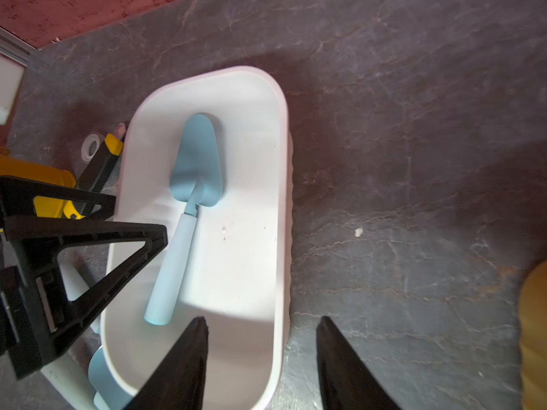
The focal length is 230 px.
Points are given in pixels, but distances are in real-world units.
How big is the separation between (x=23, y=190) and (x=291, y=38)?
27.5cm

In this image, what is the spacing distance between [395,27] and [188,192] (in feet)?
0.812

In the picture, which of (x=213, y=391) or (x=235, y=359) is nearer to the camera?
(x=213, y=391)

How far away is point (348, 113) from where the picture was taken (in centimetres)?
21.8

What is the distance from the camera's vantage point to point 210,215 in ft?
0.802

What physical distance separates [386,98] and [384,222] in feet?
0.335

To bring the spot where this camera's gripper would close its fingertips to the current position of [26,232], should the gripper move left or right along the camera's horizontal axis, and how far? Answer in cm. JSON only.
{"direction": "left", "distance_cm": 9.7}

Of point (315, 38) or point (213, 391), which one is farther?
point (315, 38)

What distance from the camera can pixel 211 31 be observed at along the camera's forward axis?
0.947ft

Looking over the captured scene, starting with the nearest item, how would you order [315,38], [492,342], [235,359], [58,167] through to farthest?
[492,342], [235,359], [315,38], [58,167]

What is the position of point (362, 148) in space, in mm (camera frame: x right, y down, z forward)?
(78, -47, 209)

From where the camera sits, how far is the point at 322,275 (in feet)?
0.673

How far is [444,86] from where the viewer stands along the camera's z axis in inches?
7.72

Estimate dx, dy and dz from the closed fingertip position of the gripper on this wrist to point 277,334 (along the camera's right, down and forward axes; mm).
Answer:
(8, 27, 51)

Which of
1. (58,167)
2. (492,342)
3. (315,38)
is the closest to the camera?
(492,342)

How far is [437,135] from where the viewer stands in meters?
0.193

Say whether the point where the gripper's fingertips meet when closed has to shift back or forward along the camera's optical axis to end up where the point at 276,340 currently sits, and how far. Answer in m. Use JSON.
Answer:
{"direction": "forward", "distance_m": 0.050}

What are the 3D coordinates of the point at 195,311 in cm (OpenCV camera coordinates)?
(-8.1, 10.3, 23.6)

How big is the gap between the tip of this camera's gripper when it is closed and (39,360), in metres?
0.104

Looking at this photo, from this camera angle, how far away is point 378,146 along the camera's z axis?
205 millimetres

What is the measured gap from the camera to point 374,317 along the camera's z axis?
0.189 m

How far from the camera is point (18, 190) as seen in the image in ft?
0.520

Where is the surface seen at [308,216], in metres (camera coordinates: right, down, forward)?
(0.032, 0.010, 0.216)

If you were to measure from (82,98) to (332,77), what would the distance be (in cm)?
40.4

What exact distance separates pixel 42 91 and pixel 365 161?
586 mm

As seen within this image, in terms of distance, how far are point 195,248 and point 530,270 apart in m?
0.267

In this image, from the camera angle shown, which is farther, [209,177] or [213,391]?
[209,177]
